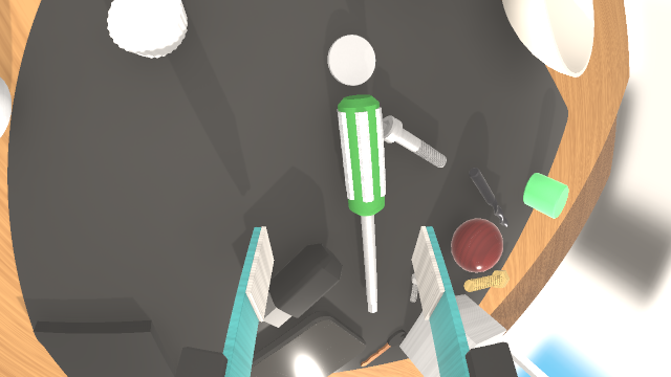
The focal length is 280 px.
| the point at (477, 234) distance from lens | 6.7 inches |
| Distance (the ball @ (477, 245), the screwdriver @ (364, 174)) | 4.1 inches |
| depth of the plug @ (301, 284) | 5.0 inches |
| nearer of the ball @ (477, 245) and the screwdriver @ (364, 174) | the screwdriver |
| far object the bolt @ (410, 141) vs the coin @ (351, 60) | the bolt |
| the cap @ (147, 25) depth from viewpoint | 2.3 inches |
